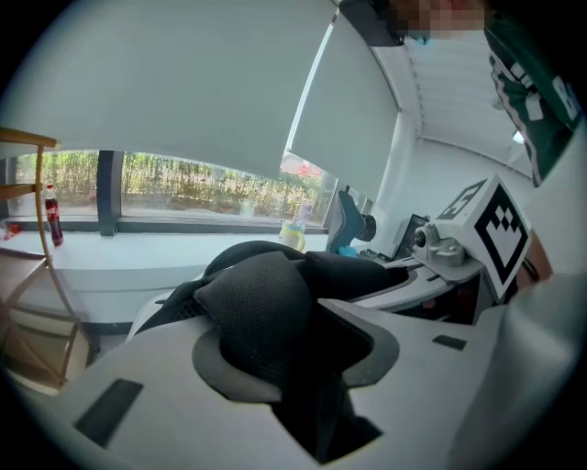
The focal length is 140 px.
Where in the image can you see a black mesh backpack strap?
(260, 311)

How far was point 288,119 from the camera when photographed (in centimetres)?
69.9

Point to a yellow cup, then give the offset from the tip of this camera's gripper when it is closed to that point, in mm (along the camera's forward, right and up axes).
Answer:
(293, 237), offset (671, -4, 16)

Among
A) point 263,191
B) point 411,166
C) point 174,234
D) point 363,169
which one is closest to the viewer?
point 174,234

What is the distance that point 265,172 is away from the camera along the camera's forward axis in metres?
0.75

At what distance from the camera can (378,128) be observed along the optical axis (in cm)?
137.7

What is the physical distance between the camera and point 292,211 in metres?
1.30

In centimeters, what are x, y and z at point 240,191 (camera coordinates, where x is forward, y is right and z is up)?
(92.1, -36.7, 27.6)

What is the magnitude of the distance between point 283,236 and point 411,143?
3181 millimetres

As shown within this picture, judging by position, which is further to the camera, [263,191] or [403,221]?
[403,221]

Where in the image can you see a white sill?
(138,251)

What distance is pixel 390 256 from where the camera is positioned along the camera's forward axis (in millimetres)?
2873

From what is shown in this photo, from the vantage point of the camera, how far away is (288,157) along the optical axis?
39.98 inches

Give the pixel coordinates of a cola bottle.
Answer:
[56, 216]

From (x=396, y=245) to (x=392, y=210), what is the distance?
96.9 cm

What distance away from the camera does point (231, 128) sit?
54.8 cm

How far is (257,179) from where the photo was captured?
0.96 m

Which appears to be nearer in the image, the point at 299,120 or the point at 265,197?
the point at 299,120

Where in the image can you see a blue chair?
[347, 218]

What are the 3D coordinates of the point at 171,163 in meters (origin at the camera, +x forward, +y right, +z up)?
(0.579, -0.680, 0.373)

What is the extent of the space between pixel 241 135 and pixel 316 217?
1.14m

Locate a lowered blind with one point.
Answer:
(184,83)

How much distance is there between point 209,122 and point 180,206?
51.3cm
